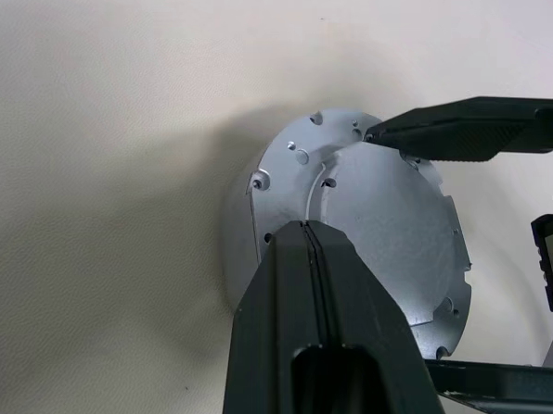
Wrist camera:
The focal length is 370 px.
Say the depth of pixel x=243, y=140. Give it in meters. Roughly 0.141 m
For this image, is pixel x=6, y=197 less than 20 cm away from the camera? Yes
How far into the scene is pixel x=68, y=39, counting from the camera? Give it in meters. Roughly 0.118 m
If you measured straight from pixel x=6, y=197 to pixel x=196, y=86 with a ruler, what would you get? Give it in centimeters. Roughly 7.3 cm
